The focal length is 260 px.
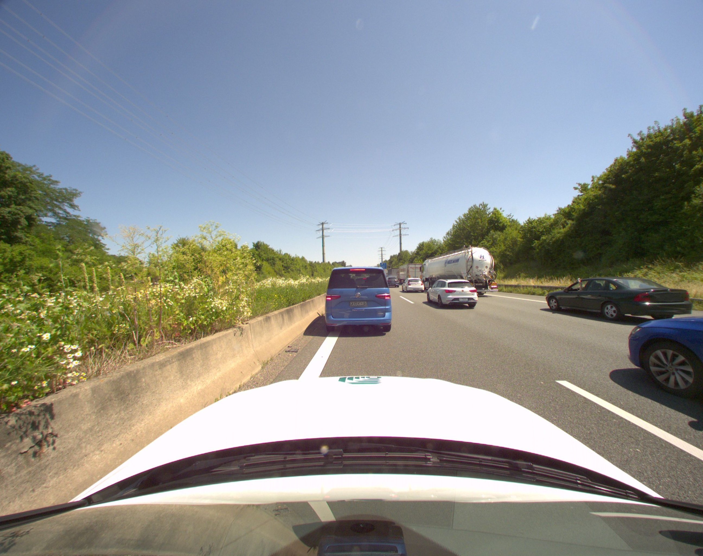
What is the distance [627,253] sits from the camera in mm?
19770

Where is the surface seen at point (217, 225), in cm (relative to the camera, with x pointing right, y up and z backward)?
(-237, 86, -448)

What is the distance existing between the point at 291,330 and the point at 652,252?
25379 mm

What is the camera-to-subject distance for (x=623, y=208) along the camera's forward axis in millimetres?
19959

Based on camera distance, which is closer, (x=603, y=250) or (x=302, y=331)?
(x=302, y=331)

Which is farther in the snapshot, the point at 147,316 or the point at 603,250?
the point at 603,250

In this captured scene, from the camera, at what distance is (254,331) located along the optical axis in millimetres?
4762

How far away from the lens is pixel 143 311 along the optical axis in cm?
369

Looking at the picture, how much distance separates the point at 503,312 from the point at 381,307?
6.62m

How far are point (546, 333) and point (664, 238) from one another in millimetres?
19227

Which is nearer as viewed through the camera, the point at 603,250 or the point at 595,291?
the point at 595,291

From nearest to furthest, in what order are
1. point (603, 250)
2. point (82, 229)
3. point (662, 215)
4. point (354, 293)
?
point (354, 293) → point (662, 215) → point (603, 250) → point (82, 229)

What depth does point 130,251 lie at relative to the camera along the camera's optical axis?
119 inches

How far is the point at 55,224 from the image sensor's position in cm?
4469

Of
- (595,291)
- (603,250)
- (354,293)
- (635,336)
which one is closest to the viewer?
(635,336)

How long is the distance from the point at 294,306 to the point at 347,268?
1856mm

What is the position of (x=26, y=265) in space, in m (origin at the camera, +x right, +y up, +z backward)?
(-23.85, 0.74, -19.01)

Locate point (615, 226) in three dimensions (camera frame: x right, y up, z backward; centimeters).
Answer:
(2110, 403, -2139)

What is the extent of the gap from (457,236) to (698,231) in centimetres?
4313

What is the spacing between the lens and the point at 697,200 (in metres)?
16.2

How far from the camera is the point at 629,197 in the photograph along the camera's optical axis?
20450 mm

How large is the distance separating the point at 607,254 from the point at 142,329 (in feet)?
96.3

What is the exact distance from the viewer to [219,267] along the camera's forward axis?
4633 mm
